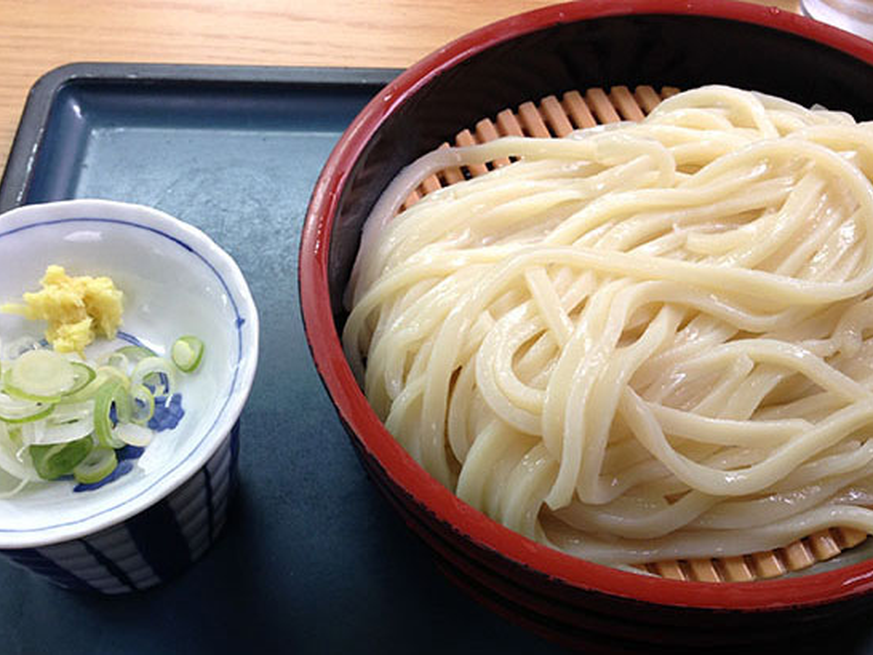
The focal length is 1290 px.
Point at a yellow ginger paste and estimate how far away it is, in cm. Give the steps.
Pixel: (72, 309)
Edge pixels: (0, 305), (120, 313)
Size in pixels = sqrt((120 - 0)^2 + (313 - 305)^2) = 120 px
True size: about 3.3 cm
Depth = focal length * true size / size in pixels = 1290 * 3.3 / 120 = 35.5 cm
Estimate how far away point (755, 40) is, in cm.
39.5
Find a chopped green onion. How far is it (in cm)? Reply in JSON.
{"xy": [48, 403], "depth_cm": 32.7}
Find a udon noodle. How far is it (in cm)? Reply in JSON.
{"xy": [683, 331], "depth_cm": 32.9}
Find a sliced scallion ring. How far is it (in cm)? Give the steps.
Pixel: (42, 376)
Edge pixels: (5, 379), (80, 374)
Size in pixels = sqrt((80 - 5)^2 + (379 - 374)^2) = 75 px
True size: about 1.9 cm
Depth = focal length * true size / size in pixels = 1290 * 1.9 / 75 = 32.7 cm
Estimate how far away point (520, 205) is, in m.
0.355
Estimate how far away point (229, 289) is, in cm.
34.9
